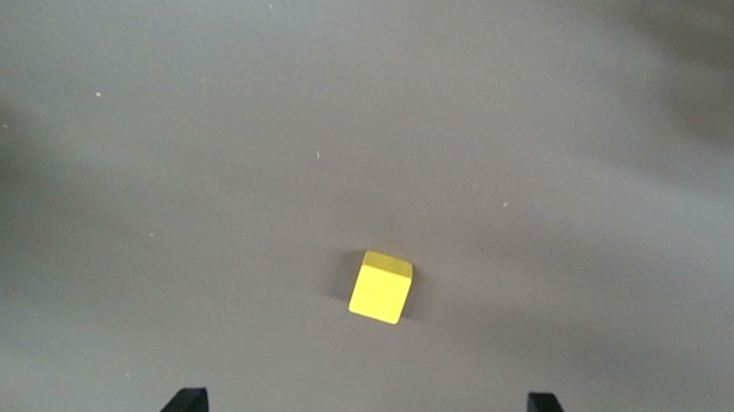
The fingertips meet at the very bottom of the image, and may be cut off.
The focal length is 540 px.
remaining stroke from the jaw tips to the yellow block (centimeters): 35.4
